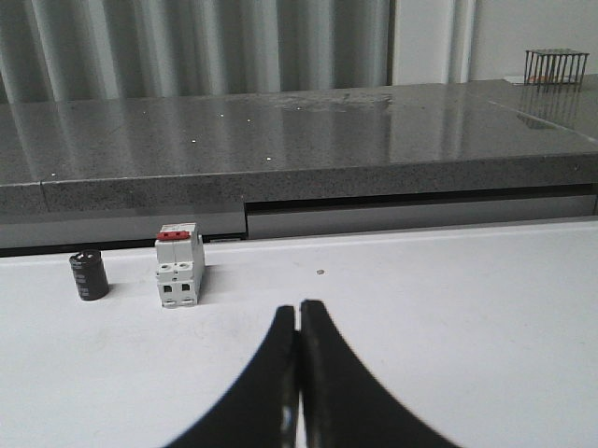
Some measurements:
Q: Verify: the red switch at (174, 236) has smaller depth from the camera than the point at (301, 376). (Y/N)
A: N
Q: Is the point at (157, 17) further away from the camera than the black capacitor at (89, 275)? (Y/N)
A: Y
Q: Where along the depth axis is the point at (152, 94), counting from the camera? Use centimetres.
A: about 109.4 centimetres
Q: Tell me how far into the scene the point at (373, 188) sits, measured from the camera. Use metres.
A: about 0.560 metres
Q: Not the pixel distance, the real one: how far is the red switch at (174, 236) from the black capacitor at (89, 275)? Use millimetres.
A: about 100 millimetres
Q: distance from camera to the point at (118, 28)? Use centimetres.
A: about 101.5 centimetres
